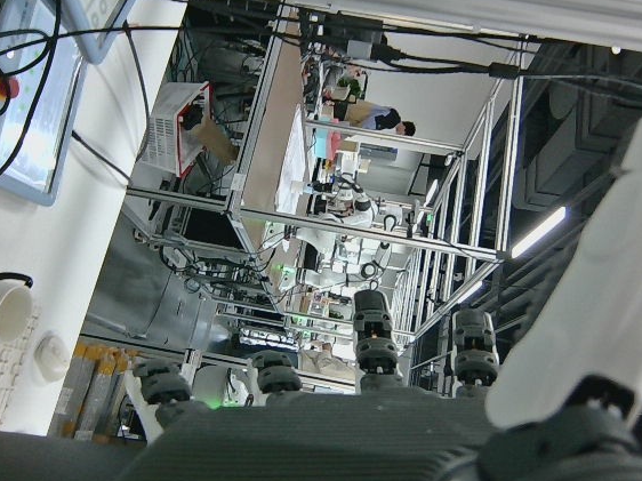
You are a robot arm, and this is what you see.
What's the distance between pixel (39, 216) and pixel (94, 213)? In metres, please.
0.197 m
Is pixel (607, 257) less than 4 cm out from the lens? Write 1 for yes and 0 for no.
0
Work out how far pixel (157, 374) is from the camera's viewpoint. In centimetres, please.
19.8 cm
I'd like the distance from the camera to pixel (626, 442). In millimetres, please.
77 mm
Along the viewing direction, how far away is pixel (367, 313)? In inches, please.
9.1 in
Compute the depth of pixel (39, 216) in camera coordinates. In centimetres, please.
86.8 cm
